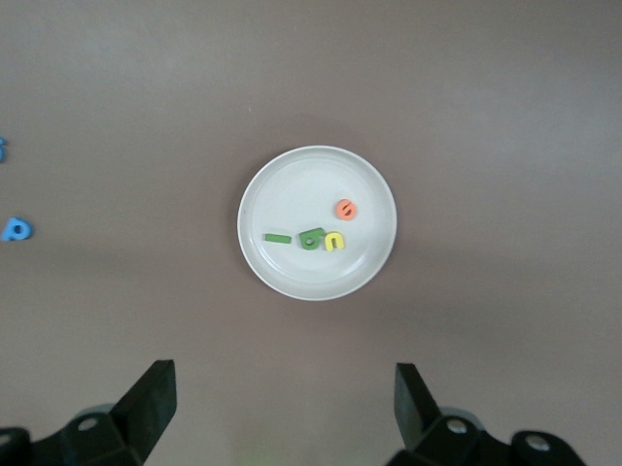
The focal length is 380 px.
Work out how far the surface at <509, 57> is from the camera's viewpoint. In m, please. Estimated at 0.460 m.
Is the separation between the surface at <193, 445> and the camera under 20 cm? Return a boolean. False
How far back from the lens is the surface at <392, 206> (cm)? That's 47.1 cm.
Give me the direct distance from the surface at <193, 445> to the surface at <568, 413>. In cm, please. Roughly 59.0 cm.
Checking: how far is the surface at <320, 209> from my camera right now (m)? The surface at <320, 209> sits about 0.485 m away.
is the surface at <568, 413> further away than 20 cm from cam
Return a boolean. True
